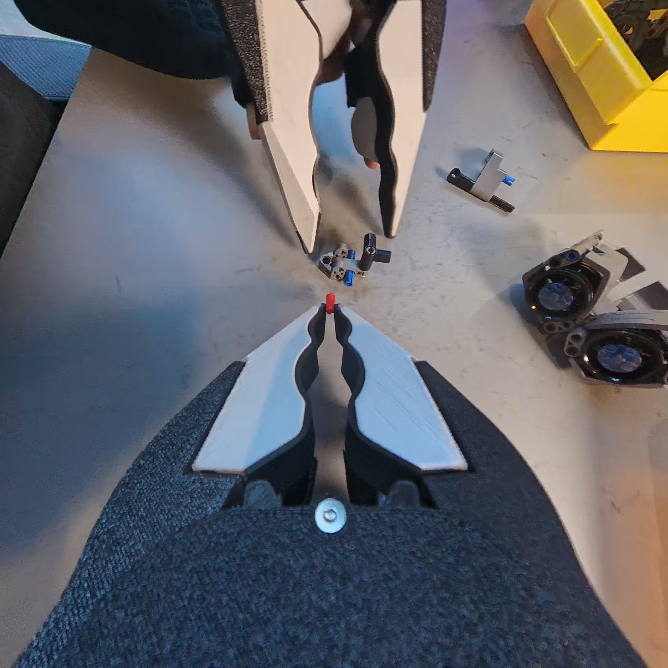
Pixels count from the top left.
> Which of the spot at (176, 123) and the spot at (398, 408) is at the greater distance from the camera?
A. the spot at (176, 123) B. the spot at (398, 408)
A
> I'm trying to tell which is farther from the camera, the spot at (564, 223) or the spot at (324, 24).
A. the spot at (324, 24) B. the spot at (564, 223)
B
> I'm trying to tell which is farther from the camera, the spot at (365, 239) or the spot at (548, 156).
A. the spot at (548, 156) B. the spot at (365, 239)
A
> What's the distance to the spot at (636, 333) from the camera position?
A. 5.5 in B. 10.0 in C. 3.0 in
A
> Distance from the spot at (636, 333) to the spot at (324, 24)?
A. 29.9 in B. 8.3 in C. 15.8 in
B
